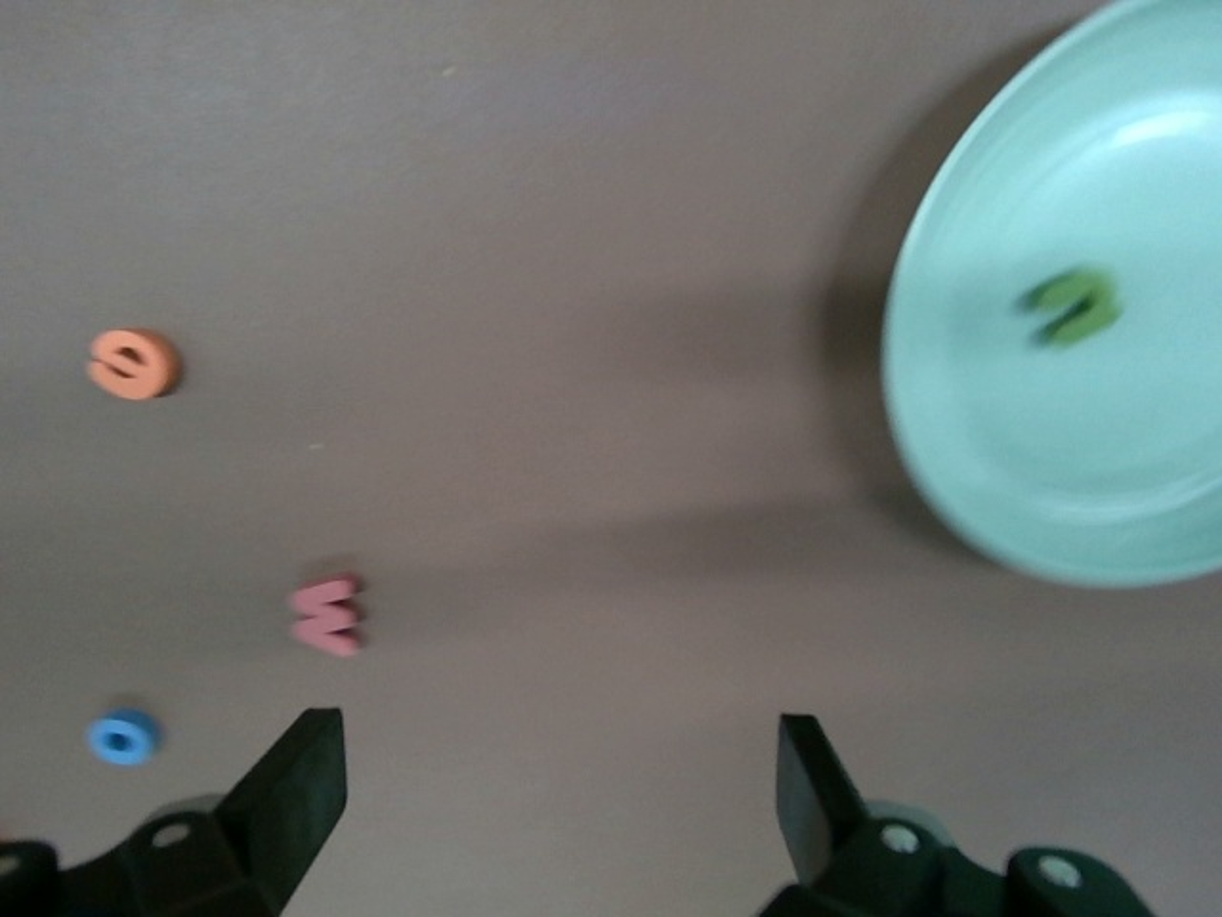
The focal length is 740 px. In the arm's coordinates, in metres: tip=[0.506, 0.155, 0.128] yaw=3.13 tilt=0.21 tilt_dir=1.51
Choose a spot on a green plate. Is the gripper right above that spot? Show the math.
Green plate: at (1054, 335)
Spot straight below the gripper: (587, 505)
Offset right in the image ≈ 0.167 m
Offset up in the image ≈ 0.067 m
Image right, in the arm's axes = (cos(yaw), sin(yaw)) = (cos(3.13), sin(3.13)) = (-1.000, 0.012)
Image up, in the arm's axes = (-sin(yaw), cos(yaw)) = (-0.012, -1.000)
Move = offset right × image right + offset up × image up = 0.167 × (-1.000, 0.012) + 0.067 × (-0.012, -1.000) = (-0.168, -0.065) m
Goal = tip + move = (0.506, 0.155) + (-0.168, -0.065) = (0.338, 0.090) m
Distance to move = √((-0.168)² + (-0.065)²) = 0.180 m
Lined up (within 0.02 m)? 0.180 ≥ 0.02, so no
